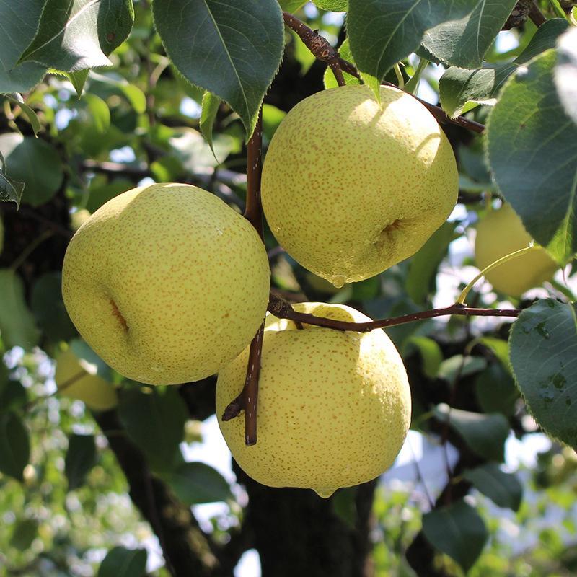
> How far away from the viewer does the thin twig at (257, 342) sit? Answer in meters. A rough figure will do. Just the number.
0.50
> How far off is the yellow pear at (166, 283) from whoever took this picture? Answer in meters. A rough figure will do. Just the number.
0.45
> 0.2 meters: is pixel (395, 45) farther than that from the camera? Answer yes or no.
Yes.
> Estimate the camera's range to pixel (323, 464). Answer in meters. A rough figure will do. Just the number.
0.51
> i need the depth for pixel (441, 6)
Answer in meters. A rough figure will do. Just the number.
0.44
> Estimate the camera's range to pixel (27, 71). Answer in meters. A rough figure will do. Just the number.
0.46
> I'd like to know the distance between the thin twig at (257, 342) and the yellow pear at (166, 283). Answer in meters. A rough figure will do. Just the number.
0.06
